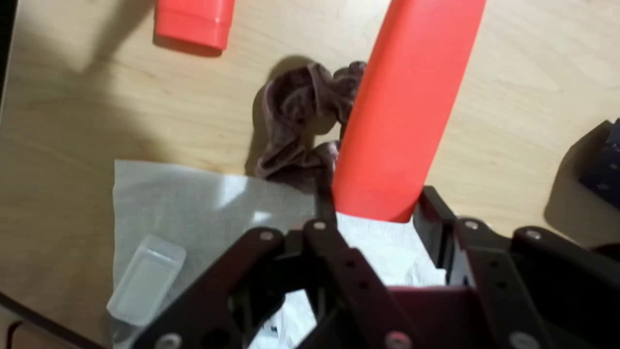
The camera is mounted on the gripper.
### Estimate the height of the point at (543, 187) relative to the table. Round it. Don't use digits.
Zero centimetres.

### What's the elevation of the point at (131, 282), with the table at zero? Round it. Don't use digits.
Two centimetres.

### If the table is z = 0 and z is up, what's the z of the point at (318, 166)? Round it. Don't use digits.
Two centimetres.

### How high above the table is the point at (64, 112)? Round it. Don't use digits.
Zero centimetres.

